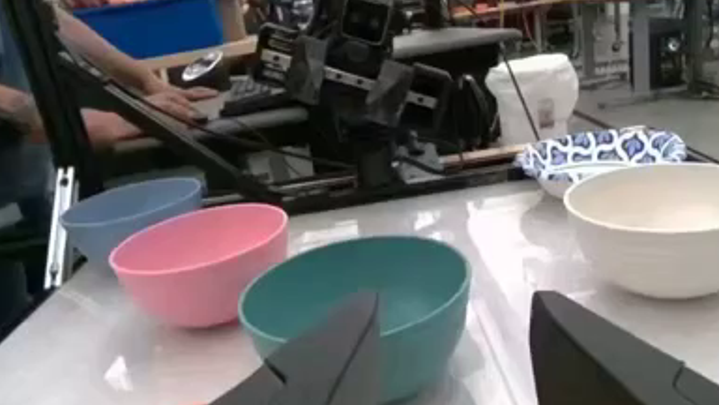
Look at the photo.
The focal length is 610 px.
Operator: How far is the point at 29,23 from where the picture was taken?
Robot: About 70cm
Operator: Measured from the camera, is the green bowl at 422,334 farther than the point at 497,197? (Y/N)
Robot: N
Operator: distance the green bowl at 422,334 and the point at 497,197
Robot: About 36cm
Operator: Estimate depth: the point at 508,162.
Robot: About 75cm
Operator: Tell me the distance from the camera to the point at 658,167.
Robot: About 51cm
